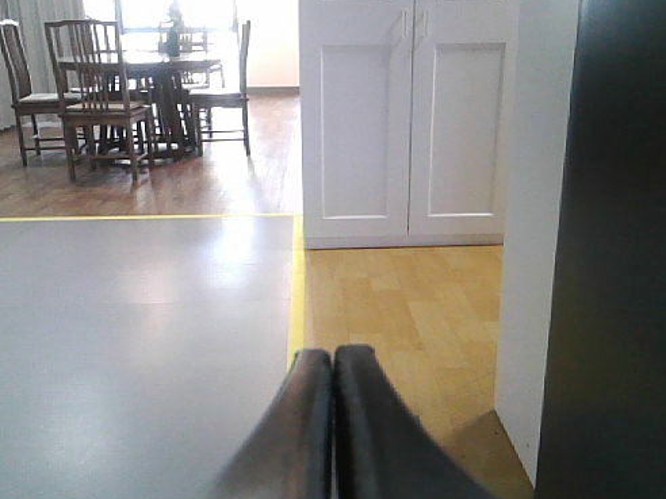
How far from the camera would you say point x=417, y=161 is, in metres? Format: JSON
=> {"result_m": 2.613}
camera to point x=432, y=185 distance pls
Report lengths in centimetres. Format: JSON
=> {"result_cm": 264.3}
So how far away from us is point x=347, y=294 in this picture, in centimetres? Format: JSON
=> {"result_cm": 234.3}
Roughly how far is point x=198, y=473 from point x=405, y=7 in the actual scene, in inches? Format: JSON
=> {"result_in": 69.3}
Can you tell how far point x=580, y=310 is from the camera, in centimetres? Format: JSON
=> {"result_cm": 106.6}
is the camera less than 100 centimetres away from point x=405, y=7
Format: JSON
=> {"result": false}
